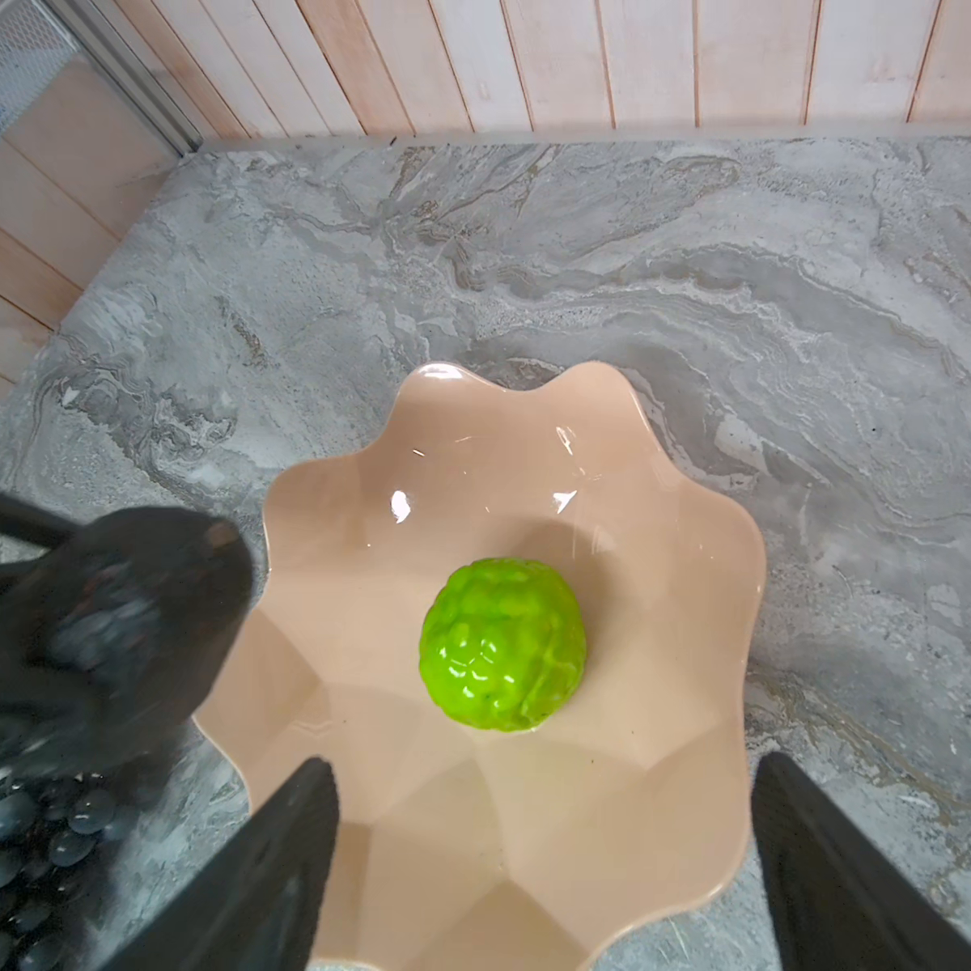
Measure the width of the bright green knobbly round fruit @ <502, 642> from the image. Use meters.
The bright green knobbly round fruit @ <502, 642>: about 0.067 m.
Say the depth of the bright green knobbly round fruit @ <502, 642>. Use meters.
The camera is 0.207 m from the bright green knobbly round fruit @ <502, 642>.
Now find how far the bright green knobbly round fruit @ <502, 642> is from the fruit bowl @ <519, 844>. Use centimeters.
approx 8.3 cm
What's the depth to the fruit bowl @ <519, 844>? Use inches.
Close to 8.7 in.
